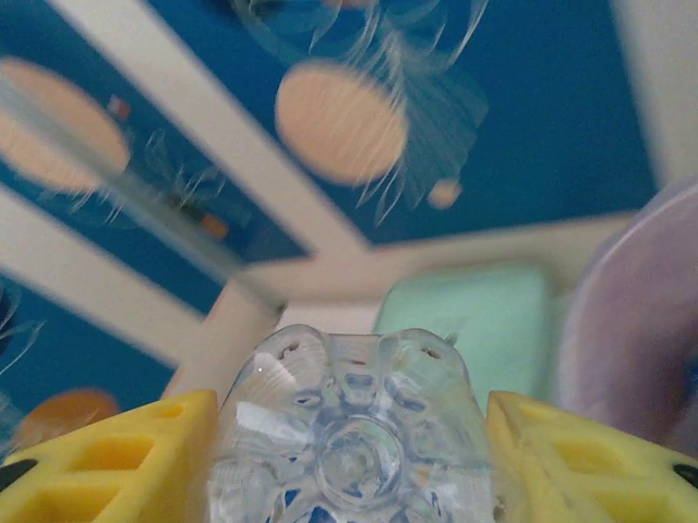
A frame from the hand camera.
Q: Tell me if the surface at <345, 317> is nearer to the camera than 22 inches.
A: No.
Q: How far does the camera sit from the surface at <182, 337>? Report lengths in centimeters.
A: The surface at <182, 337> sits about 90.1 centimeters away.
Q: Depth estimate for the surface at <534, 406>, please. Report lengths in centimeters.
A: Approximately 8.4 centimeters.
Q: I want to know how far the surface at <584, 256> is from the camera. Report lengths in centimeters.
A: About 55.0 centimeters from the camera.
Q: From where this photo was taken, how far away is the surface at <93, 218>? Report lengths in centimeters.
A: Approximately 79.1 centimeters.
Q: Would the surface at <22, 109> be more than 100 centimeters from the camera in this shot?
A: No.
